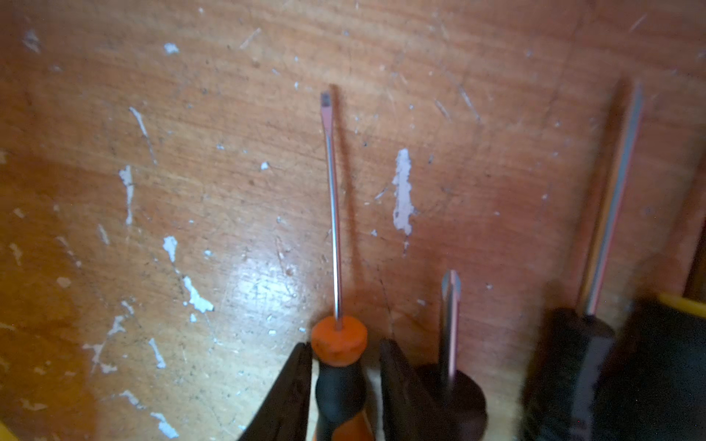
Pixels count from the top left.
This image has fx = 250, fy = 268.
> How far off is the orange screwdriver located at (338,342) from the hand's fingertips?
16 mm
